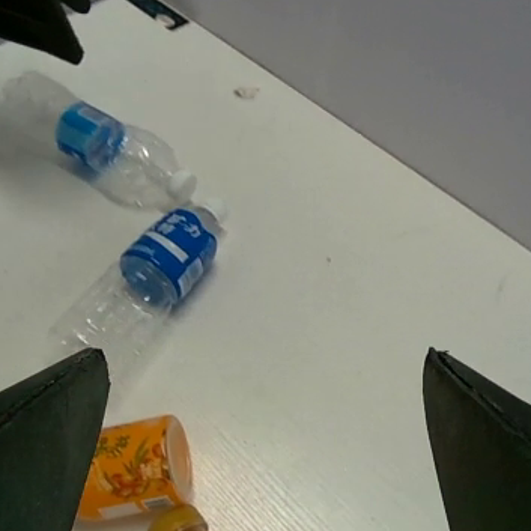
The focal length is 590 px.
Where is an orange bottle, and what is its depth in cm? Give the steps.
Location: (131, 468)
Edges: (121, 424), (139, 512)
Span in pixels = √((139 − 121)² + (512 − 424)²) = 90 px
True span ≈ 6.2 cm
Distance from the camera = focal length × true span / span in pixels = 590 × 6.2 / 90 = 40.6 cm
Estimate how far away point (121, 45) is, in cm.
75.1
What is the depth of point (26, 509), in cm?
10.4
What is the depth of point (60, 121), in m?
0.590
